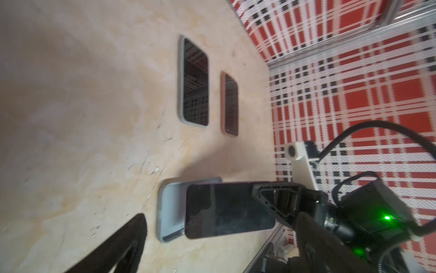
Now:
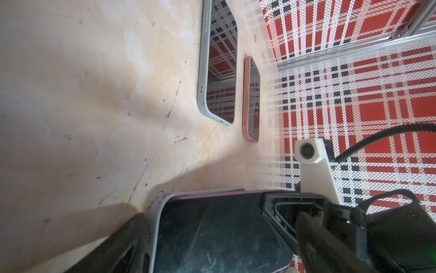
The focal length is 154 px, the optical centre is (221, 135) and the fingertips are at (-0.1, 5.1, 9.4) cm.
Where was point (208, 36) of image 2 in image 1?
[181, 75]
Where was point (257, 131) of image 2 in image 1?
[235, 129]
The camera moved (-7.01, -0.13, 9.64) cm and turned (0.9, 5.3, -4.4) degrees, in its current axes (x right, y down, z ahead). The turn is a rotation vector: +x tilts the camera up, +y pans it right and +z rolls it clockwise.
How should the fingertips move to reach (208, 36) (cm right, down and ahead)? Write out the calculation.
Same point in image 1: (181, 75)
Lens distortion: small
Corrected for the turn = (181, 75) rotated by (-0.9, -5.3, 4.4) degrees = (170, 73)
Shift in x = 170 − 208 = -38 px
Pixels from centre = 170 − 221 = -51 px
Depth = (focal length × move right − pixels from centre × move ahead) / shift = (154 × (-7.01) − (-51) × 9.64) / (-38) = (-1079.54 − (-491.64)) / (-38) = -587.9 / (-38) = 15.5 cm
Right of the camera ≈ -1.3 cm
Down from the camera ≈ -9.3 cm
Offset = (right, down, depth) − fingertips = (-1.3, -9.3, 15.5) − (-0.1, 5.1, 9.4) = (-1.2, -14.4, 6.1) cm
Between the fingers? no
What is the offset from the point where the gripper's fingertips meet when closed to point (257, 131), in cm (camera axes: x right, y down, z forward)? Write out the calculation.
Same point in image 1: (235, 129)
Lens distortion: small
Corrected for the turn = (235, 129) rotated by (-0.9, -5.3, 4.4) degrees = (221, 132)
Shift in x = 221 − 257 = -36 px
Pixels from centre = 221 − 221 = 0 px
Depth = (focal length × move right − pixels from centre × move ahead) / shift = (154 × (-7.01) − 0 × 9.64) / (-36) = (-1079.54 − 0) / (-36) = -1079.54 / (-36) = 30.0 cm
Right of the camera ≈ 7.0 cm
Down from the camera ≈ -0.6 cm
Offset = (right, down, depth) − fingertips = (7.0, -0.6, 30.0) − (-0.1, 5.1, 9.4) = (7.1, -5.7, 20.6) cm
Between the fingers? no
